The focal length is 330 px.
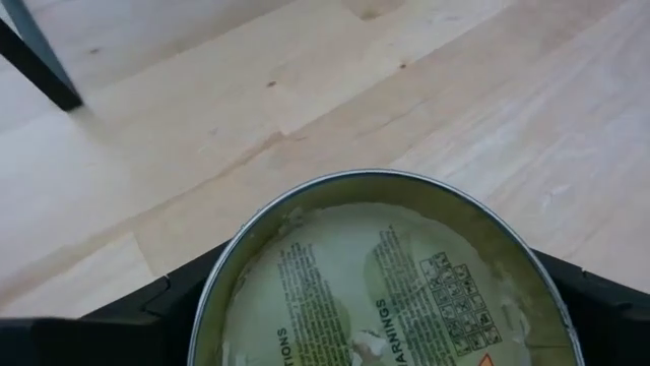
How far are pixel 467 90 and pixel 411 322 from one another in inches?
6.91

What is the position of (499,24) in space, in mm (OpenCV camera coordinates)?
(125, -117, 237)

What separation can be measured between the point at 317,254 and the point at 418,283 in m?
0.026

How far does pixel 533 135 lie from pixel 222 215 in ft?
0.612

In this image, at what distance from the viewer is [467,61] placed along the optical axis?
0.219 meters

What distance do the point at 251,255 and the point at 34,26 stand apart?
24.1 cm

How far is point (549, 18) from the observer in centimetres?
24.3

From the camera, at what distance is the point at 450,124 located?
19.7 cm

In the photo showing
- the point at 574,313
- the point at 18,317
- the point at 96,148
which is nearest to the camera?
the point at 574,313

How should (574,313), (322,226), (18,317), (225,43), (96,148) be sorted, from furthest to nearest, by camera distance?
1. (225,43)
2. (96,148)
3. (18,317)
4. (322,226)
5. (574,313)

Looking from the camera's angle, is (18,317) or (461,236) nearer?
(461,236)

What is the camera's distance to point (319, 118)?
19.3 centimetres

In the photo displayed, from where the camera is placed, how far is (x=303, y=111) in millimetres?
194

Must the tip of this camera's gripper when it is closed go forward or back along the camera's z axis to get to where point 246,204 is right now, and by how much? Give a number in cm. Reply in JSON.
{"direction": "forward", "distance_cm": 5.9}

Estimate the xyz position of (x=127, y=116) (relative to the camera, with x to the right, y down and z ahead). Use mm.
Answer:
(-114, -40, 185)

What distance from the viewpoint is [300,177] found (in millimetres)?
176

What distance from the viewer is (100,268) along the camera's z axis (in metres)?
0.151

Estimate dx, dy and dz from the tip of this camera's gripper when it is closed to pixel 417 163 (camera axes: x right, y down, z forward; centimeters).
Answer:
(4.1, -3.2, 7.5)

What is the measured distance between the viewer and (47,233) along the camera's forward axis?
0.156 metres

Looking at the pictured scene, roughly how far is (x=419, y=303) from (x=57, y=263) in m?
0.164

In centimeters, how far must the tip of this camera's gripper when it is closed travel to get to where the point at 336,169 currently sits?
7.6

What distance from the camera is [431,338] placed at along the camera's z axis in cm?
7.5

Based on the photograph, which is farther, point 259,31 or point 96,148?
point 259,31

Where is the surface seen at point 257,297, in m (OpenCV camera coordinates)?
(-0.017, 0.027, 0.079)

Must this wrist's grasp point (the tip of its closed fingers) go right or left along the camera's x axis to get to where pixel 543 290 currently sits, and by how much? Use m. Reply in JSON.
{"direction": "right", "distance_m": 0.038}

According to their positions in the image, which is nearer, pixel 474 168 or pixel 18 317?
pixel 18 317
